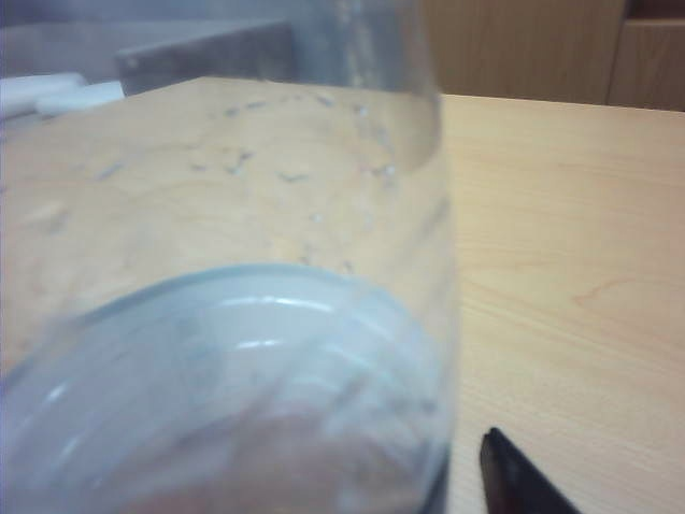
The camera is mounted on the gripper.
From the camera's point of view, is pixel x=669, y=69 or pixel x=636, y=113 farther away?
pixel x=669, y=69
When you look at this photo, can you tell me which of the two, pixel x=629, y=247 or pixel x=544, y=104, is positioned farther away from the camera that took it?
pixel x=544, y=104
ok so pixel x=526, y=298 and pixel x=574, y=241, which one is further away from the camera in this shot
pixel x=574, y=241
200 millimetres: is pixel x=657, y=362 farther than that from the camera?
yep
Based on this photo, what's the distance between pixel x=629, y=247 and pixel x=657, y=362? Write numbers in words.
one hundred twenty-one millimetres
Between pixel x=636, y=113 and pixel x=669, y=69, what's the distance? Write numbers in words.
five hundred eighty-three millimetres
